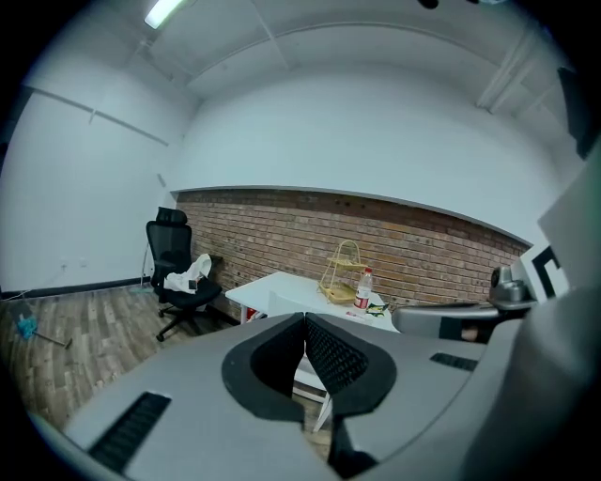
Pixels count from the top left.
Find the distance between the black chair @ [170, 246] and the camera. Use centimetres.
105.7

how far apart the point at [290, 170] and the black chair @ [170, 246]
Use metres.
1.299

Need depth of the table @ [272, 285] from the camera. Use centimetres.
83.2

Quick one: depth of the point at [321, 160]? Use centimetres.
93.3

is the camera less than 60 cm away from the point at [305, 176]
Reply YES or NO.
NO

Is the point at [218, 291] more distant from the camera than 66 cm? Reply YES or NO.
YES

